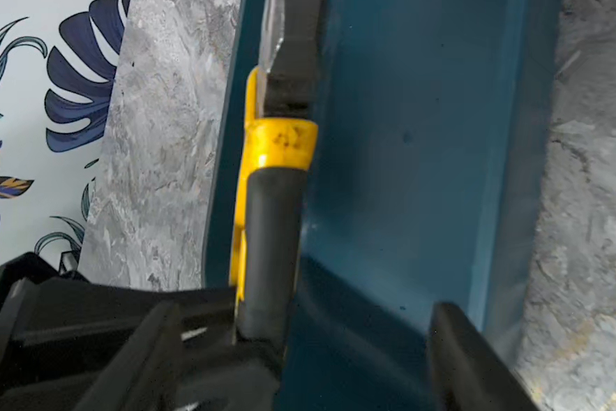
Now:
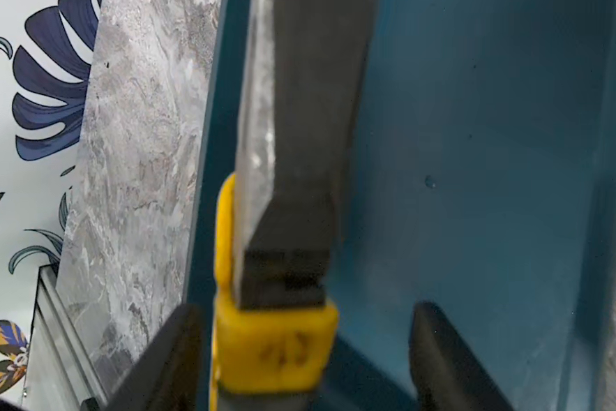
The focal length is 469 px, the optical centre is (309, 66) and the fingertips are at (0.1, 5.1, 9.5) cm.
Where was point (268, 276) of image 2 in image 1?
[279, 99]
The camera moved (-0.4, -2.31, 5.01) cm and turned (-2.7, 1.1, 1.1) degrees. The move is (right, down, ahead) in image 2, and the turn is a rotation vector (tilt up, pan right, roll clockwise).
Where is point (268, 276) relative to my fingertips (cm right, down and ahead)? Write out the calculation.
In image 1: (279, 99)
Lens distortion: small
With the camera's turn undone = (279, 99) rotated by (2.7, -1.1, -1.1) degrees = (270, 78)
Parallax in y = 78 − 276 = -198 px
Pixels from centre = 78 − 66 = 12 px
Depth = (focal length × move down − pixels from centre × move ahead) ÷ parallax = (469 × (-2.31) − 12 × 5.01) ÷ (-198) = (-1083.39 − 60.12) ÷ (-198) = -1143.51 ÷ (-198) = 5.8 cm
Right of the camera ≈ -0.5 cm
Down from the camera ≈ 2.4 cm
Offset = (right, down, depth) − fingertips = (-0.5, 2.4, 5.8) − (0.1, 5.1, 9.5) = (-0.6, -2.7, -3.7) cm
Between the fingers? no
